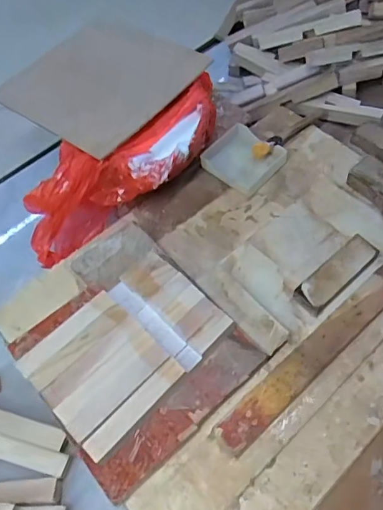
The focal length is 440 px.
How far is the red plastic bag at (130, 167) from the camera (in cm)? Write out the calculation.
Edges: (31, 243), (215, 105)
Real span ≈ 24.5 cm
Span in the image = sqrt((215 - 31)^2 + (243 - 105)^2) = 230 px
Distance from the camera = focal length * real span / span in the image = 440 * 24.5 / 230 = 46.9 cm
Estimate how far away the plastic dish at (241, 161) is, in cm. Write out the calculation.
Edges: (216, 140), (272, 176)
Real span ≈ 7.7 cm
Span in the image = sqrt((272 - 216)^2 + (176 - 140)^2) = 67 px
Distance from the camera = focal length * real span / span in the image = 440 * 7.7 / 67 = 50.6 cm
